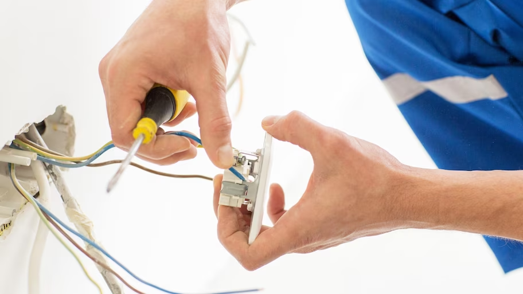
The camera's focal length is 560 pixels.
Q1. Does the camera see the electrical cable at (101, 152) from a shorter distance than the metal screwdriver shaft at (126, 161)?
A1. No.

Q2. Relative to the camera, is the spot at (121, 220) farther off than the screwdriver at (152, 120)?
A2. Yes.

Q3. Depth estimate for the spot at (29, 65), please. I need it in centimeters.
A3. 41.4 cm.

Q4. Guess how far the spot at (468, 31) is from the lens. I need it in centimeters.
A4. 56.6 cm.

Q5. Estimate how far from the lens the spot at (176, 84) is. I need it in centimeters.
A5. 41.9 cm.

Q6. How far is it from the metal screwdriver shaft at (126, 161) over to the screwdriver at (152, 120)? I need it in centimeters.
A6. 5.7 cm.

